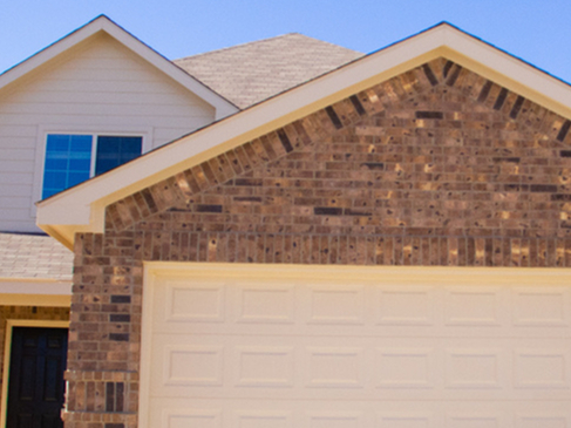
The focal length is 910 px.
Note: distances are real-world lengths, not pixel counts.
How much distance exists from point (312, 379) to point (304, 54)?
9.01 meters

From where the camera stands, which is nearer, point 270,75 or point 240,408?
point 240,408

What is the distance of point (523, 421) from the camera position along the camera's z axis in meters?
8.54

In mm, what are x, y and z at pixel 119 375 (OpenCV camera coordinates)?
(-1517, 1489, 8523)

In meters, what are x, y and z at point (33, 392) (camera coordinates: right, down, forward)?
(-3.51, 2.51, 13.15)

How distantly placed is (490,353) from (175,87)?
696cm

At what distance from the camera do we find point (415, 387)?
340 inches

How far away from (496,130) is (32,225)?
24.7 ft

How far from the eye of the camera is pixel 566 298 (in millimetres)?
8734

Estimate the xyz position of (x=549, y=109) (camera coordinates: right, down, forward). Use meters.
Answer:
(2.65, -1.05, 8.90)

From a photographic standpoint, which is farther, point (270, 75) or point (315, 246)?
point (270, 75)

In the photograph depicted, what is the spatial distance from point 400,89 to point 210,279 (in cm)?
266

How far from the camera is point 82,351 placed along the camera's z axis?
338 inches

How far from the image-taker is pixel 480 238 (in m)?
8.62

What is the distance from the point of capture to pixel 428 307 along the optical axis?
877cm

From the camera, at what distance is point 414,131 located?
29.3 feet

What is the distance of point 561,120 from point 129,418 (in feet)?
16.6

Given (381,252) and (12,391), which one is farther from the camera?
(12,391)

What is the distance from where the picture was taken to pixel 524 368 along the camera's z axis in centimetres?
862

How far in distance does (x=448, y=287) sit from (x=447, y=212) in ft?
2.45

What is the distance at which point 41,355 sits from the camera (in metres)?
13.2
